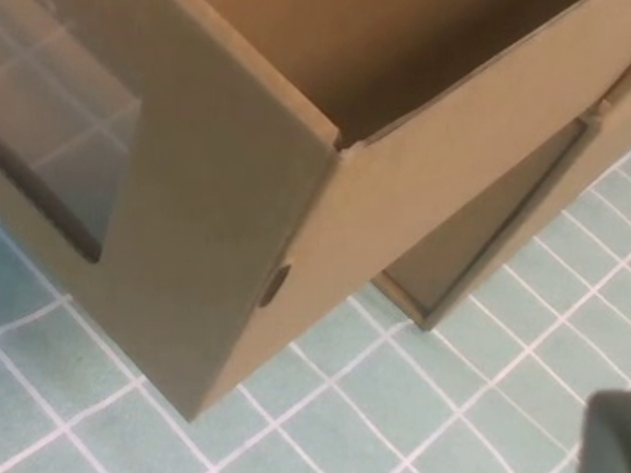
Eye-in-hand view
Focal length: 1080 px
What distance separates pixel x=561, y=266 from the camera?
61.5 centimeters.
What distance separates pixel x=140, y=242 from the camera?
27.2 centimeters.
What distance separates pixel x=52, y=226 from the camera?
29.7 centimeters.
